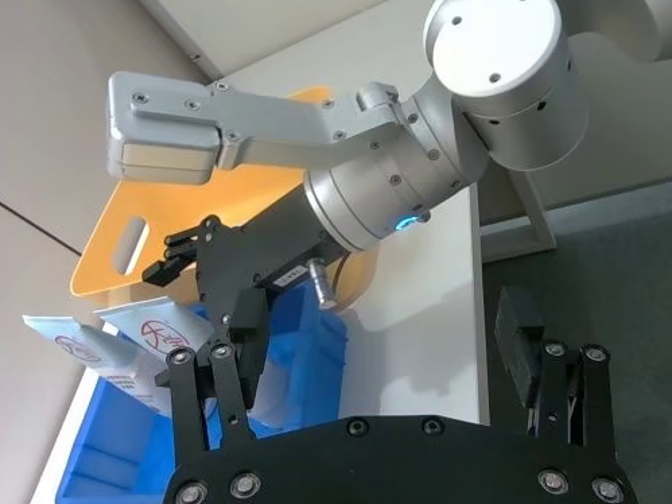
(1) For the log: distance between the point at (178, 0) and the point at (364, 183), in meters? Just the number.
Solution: 0.71
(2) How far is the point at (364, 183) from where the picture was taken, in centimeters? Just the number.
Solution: 26
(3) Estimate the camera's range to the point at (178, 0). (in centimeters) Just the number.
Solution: 82
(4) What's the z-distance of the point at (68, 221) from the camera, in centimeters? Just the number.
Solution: 76
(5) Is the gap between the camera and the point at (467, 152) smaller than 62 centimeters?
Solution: Yes
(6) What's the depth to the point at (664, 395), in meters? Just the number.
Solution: 0.85
